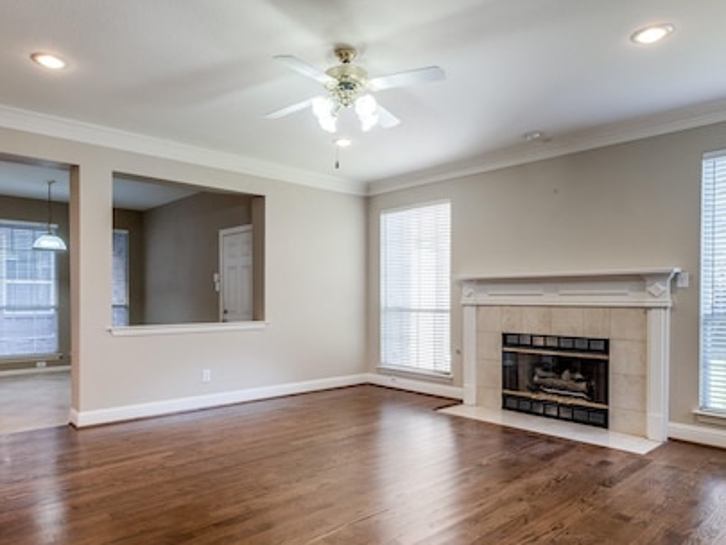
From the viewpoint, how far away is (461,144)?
5.12 meters

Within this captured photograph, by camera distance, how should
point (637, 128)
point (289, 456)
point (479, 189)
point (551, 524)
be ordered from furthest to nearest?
point (479, 189), point (637, 128), point (289, 456), point (551, 524)

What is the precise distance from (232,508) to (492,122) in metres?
3.72

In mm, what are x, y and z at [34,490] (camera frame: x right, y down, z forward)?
(-2064, 1371, 2891)

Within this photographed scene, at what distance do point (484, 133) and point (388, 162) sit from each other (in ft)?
4.27

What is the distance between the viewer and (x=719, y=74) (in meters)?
3.59

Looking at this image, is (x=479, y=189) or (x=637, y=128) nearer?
(x=637, y=128)

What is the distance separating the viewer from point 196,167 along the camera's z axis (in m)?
5.19

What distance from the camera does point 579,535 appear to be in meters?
2.48

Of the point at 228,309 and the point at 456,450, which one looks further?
the point at 228,309

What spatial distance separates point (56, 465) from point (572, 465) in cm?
374

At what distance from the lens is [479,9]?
2735 mm

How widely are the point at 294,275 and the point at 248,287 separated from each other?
69 centimetres

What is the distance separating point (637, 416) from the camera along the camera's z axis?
170 inches

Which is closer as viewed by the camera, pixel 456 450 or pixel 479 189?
pixel 456 450

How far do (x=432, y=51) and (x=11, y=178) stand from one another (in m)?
5.93

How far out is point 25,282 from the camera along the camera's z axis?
24.7 feet

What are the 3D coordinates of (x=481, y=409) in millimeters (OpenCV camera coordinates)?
(1250, 1475, 5208)

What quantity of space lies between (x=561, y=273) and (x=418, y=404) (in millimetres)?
2062

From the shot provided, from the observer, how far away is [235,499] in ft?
9.31

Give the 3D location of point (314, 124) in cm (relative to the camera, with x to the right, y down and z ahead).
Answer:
(-44, -130, 444)

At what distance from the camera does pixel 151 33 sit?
113 inches

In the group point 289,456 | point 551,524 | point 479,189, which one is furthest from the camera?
point 479,189
